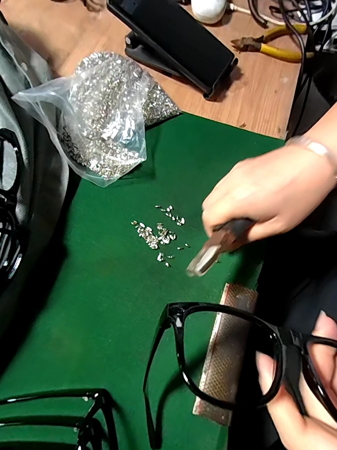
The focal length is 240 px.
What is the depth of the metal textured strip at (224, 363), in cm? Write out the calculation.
Opposite edges: (242, 286), (210, 420)
Real span across the view ~ 13.0 cm
Apparent span = sqrt((242 - 210)**2 + (420 - 286)**2) = 138 px
Distance = focal length * real span / apparent span = 240 * 13.0 / 138 = 22.6 cm
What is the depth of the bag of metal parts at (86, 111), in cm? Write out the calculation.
Opposite edges: (48, 81), (127, 174)
Real span across the view ~ 15.2 cm
Apparent span = sqrt((127 - 48)**2 + (174 - 81)**2) = 122 px
Distance = focal length * real span / apparent span = 240 * 15.2 / 122 = 29.9 cm
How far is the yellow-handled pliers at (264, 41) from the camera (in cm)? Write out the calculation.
Opposite edges: (232, 46), (306, 26)
Real span across the view ~ 12.0 cm
Apparent span = sqrt((306 - 232)**2 + (46 - 26)**2) = 77 px
Distance = focal length * real span / apparent span = 240 * 12.0 / 77 = 37.4 cm
